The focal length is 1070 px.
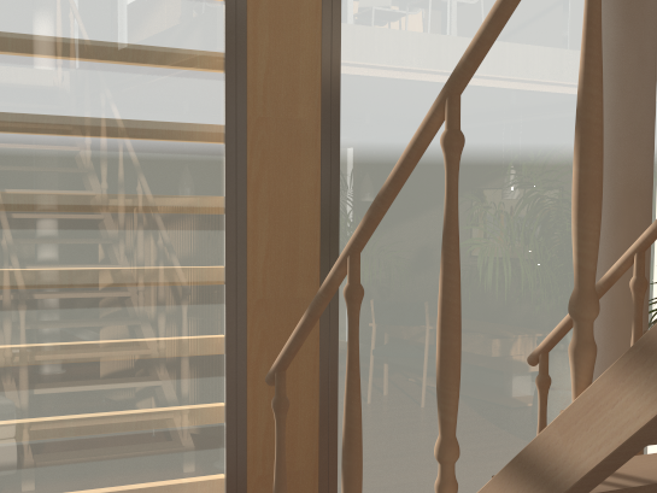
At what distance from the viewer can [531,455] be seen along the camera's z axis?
1.92m

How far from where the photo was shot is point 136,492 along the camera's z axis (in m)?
4.54

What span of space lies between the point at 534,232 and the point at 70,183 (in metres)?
2.37

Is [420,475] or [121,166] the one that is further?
[420,475]

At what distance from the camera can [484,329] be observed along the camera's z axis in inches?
211

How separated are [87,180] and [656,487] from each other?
2947 millimetres

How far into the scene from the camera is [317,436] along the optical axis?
493cm

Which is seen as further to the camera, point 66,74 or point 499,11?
point 66,74

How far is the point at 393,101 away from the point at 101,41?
1383mm

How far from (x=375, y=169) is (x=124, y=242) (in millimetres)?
1244

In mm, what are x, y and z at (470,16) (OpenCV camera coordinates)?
(696, -1119, 5259)

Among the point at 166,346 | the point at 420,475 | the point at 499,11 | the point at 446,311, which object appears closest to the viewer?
the point at 499,11

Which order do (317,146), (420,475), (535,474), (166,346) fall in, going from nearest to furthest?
(535,474), (166,346), (317,146), (420,475)

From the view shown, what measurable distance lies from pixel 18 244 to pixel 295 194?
48.1 inches

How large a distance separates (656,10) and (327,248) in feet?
6.45

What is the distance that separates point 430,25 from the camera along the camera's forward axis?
516 cm

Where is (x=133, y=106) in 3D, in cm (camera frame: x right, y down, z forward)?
(-80, -57, 450)

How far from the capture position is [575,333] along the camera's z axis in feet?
6.01

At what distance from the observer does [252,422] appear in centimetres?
478

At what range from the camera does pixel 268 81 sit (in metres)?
4.77

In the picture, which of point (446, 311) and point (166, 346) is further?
point (166, 346)

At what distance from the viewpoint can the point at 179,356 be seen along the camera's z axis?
4616 mm

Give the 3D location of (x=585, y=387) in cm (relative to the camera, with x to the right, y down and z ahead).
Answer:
(45, 24, 183)
